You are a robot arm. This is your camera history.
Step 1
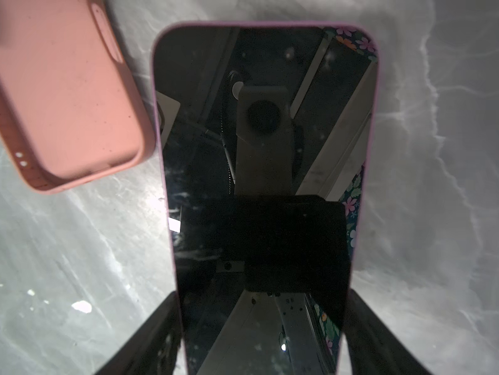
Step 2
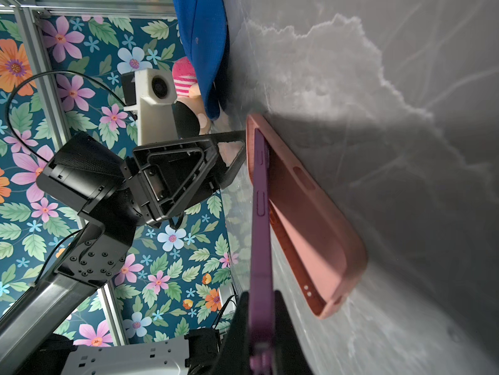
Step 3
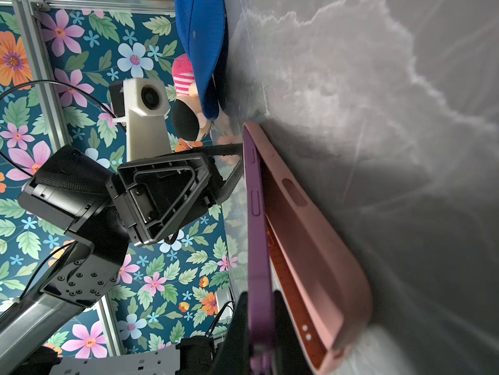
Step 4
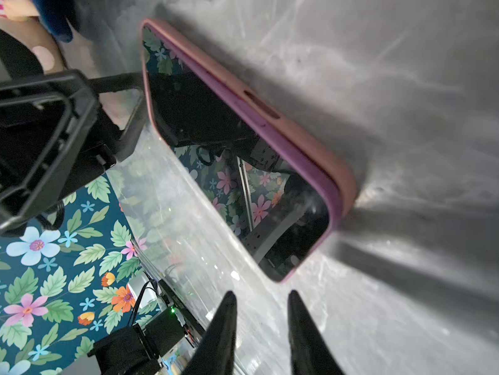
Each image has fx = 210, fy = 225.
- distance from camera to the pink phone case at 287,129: 8 cm
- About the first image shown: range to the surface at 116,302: 14 cm
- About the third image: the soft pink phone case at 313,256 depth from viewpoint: 9 cm
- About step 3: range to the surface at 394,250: 6 cm
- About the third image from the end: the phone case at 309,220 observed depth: 12 cm
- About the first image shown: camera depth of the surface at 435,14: 8 cm
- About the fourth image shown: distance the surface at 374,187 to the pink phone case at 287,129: 4 cm
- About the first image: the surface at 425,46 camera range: 8 cm
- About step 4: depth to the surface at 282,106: 9 cm
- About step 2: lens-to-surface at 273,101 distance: 16 cm
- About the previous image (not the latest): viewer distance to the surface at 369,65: 6 cm
